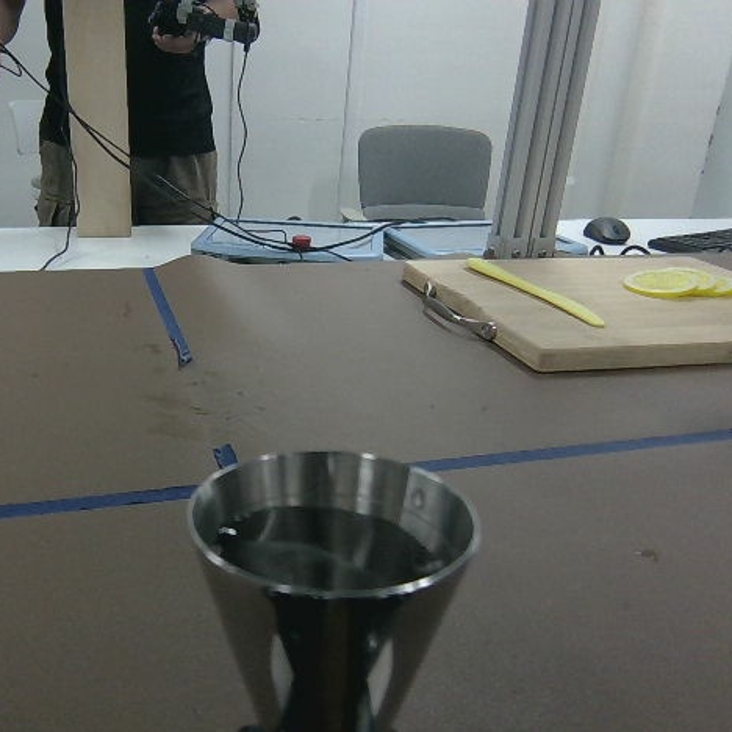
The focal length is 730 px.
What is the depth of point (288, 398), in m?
0.444
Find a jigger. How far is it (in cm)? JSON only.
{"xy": [337, 554], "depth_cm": 16.9}
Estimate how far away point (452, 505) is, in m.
0.158
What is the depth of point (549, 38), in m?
0.685
